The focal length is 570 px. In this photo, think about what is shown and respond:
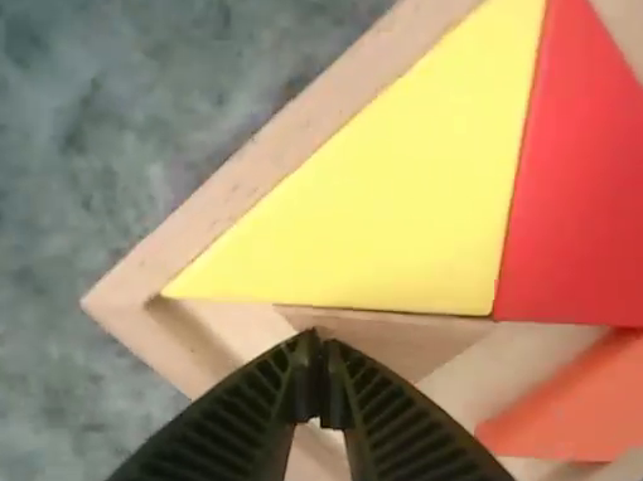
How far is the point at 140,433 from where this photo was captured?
0.146m

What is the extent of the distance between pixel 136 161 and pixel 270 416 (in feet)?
0.198

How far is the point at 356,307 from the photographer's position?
0.412 feet

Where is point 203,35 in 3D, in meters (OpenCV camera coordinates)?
(-0.023, -0.040, 0.115)

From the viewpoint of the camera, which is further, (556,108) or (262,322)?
(262,322)

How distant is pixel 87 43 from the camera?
11.6 cm

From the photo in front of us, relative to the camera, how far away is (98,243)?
5.08 inches

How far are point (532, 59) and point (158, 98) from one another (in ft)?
0.241

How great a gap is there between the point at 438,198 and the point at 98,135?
7.1cm

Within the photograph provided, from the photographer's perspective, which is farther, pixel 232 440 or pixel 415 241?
pixel 415 241

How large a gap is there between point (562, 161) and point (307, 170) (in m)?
0.051

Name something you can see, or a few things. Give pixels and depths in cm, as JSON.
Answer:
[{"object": "tray", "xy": [202, 227], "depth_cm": 11.9}]

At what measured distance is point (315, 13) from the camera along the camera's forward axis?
113 mm

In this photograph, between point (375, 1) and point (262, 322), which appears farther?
point (262, 322)

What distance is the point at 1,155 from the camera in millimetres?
123

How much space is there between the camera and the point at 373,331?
0.128 metres

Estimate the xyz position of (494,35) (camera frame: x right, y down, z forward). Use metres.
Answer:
(0.032, -0.037, 0.105)

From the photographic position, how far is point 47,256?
5.12 inches
